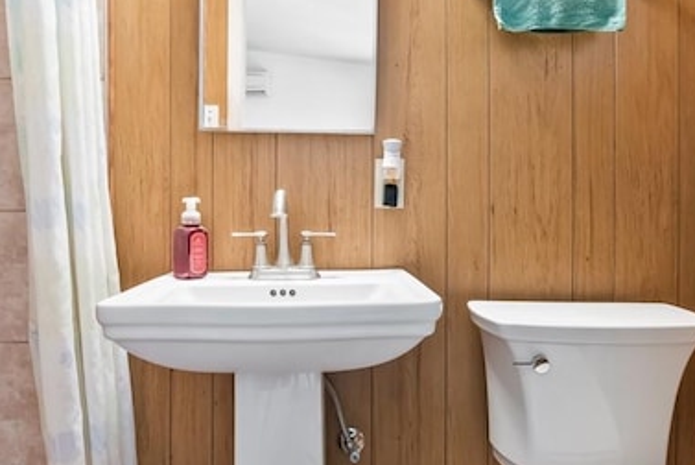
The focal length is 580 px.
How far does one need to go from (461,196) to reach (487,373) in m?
0.43

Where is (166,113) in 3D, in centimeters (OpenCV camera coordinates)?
(-46, -30, 143)

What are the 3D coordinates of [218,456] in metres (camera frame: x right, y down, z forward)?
(-0.33, 0.56, 1.49)

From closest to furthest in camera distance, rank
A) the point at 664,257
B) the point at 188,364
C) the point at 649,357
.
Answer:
the point at 188,364
the point at 649,357
the point at 664,257

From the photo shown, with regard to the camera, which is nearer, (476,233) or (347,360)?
(347,360)

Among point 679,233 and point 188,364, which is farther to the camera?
point 679,233

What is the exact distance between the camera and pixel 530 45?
57.8 inches

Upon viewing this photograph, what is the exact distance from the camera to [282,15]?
141 cm

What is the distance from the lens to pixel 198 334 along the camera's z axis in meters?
1.01

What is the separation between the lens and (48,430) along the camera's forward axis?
1187mm

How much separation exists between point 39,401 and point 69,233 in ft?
1.29

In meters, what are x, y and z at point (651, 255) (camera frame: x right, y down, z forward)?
(0.77, 0.05, 1.52)

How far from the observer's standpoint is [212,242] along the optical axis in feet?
4.77

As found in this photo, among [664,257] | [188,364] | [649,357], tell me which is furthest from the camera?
[664,257]

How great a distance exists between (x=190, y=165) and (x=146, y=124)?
0.50 ft

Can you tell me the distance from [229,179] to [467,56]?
677 mm

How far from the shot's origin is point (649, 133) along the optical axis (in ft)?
4.91

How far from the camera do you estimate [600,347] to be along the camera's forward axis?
1.26 m

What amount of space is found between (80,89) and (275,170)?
1.60 feet

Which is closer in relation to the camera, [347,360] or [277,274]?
[347,360]

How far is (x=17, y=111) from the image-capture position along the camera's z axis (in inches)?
47.3

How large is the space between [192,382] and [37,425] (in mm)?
387

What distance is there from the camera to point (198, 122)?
56.4 inches
